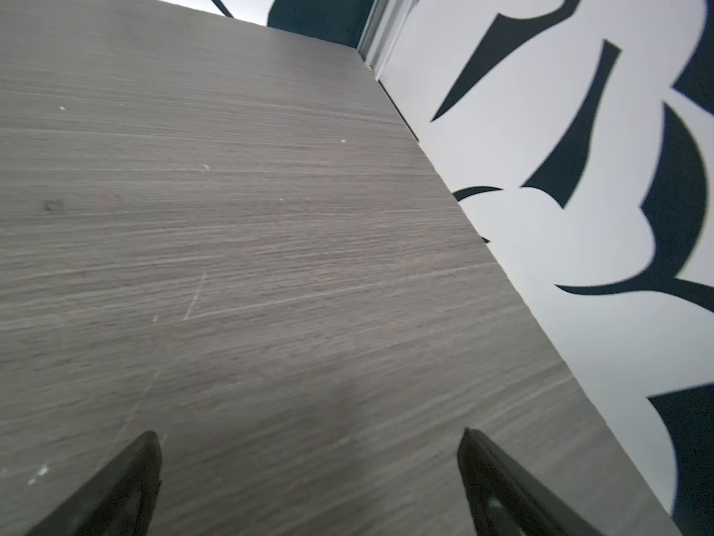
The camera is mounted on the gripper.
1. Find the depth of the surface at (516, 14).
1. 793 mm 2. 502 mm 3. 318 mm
3. 318 mm
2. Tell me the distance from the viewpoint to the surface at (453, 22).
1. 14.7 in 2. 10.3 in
1. 14.7 in
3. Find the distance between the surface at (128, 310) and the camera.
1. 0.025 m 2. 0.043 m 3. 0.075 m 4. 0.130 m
4. 0.130 m
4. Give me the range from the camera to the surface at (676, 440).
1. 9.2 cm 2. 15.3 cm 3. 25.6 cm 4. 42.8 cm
3. 25.6 cm
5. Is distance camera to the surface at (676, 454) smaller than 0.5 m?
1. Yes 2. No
1. Yes
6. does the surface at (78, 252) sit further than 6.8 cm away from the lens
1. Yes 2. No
1. Yes
